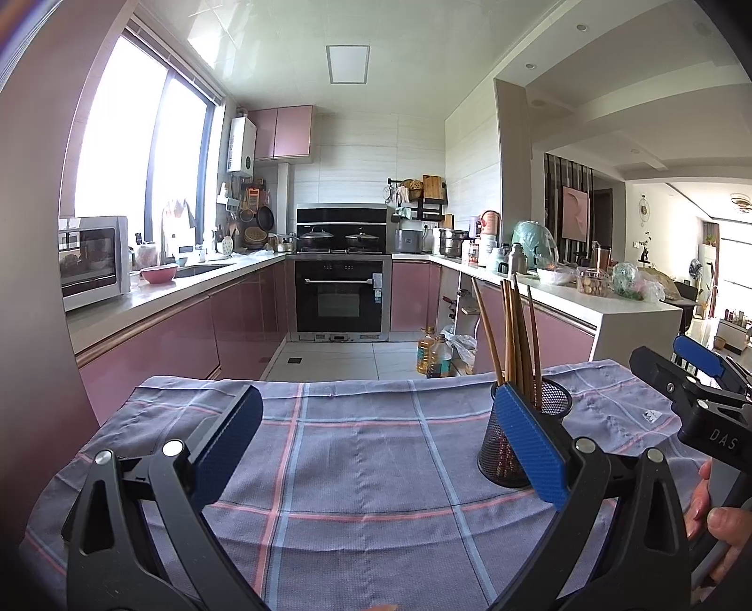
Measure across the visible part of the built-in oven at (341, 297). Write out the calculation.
Actual size: about 83.5 cm
Edges: (294, 297), (390, 297)
Apparent size = 390 - 294 = 96 px
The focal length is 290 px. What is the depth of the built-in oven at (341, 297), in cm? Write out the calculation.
Distance from the camera = focal length * actual size / apparent size = 290 * 83.5 / 96 = 252.2 cm
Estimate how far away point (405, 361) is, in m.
2.26
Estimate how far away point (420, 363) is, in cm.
204.6
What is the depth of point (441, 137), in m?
2.75
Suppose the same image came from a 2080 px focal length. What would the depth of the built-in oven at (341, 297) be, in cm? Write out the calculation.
Distance from the camera = focal length * actual size / apparent size = 2080 * 83.5 / 96 = 1809.2 cm
